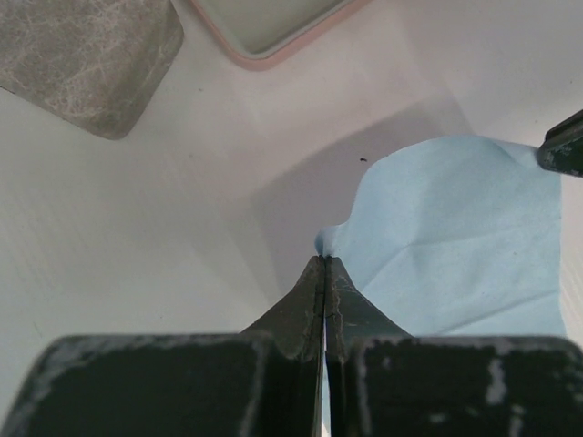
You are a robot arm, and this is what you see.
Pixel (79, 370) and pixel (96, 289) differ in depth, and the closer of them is pixel (79, 370).
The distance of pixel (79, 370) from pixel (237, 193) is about 16 cm.
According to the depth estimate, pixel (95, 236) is 19 cm from the camera.
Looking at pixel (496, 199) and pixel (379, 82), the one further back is pixel (379, 82).
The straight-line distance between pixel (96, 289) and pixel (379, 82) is 17 cm.
